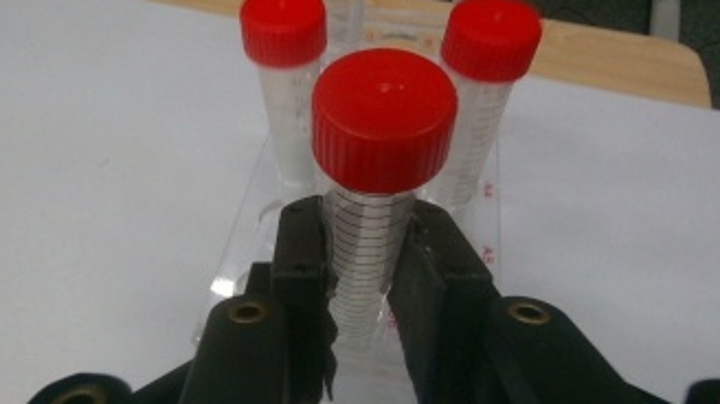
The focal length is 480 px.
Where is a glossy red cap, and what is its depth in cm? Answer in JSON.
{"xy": [492, 34], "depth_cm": 10.4}
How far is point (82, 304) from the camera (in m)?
0.209
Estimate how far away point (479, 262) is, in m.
0.077
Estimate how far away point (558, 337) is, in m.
0.066
